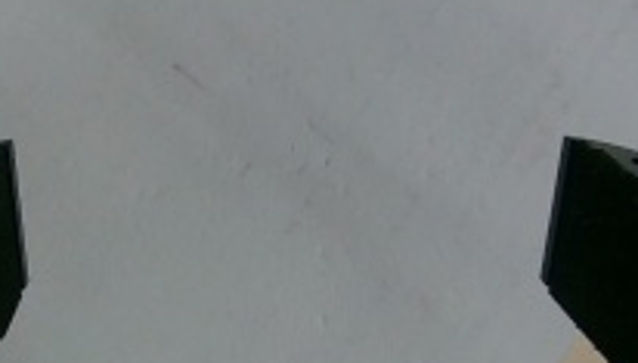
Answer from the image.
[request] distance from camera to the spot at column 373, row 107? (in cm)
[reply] About 25.4 cm from the camera.
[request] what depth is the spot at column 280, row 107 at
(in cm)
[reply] Approximately 24.7 cm.
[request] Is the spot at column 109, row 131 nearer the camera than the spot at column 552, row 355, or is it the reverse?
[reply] The spot at column 109, row 131.
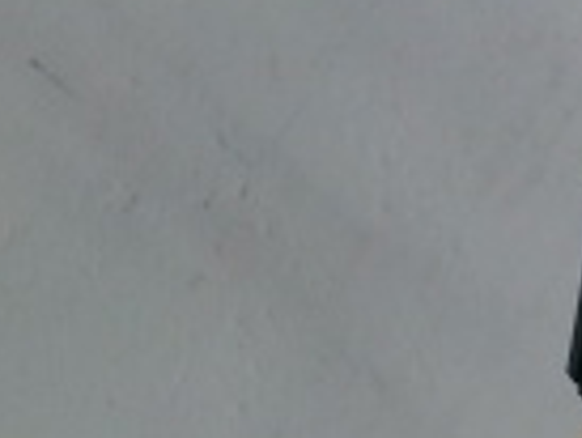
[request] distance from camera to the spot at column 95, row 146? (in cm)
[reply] About 24.0 cm from the camera.
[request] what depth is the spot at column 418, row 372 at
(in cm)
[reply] Approximately 26.8 cm.
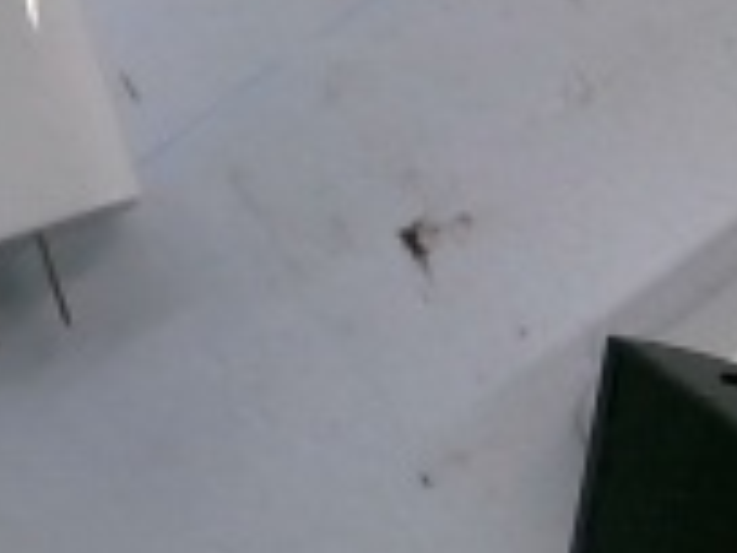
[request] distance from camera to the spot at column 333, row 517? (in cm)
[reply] About 21.2 cm from the camera.
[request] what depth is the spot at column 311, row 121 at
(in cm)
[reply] Approximately 21.6 cm.
